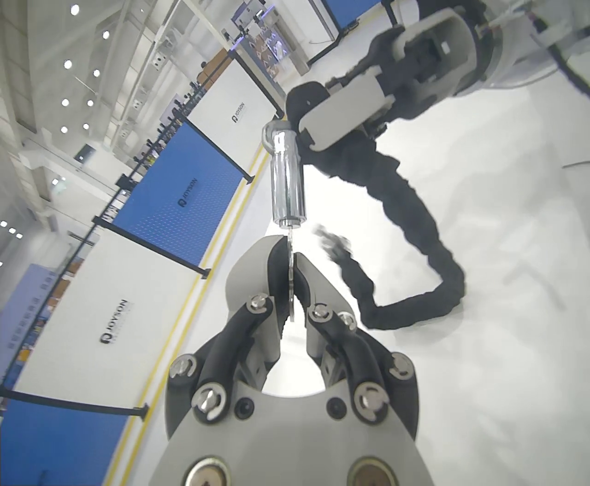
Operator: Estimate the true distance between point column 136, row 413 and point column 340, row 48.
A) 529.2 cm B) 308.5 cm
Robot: A
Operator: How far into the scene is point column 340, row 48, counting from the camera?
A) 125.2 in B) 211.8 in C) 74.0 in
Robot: A
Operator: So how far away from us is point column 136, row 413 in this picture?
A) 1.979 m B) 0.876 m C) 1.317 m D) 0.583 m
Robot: A
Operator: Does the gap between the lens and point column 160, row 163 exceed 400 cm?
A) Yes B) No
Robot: B
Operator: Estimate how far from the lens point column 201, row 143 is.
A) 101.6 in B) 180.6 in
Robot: A
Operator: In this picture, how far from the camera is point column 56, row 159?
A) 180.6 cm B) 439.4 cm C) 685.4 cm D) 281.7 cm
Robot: B
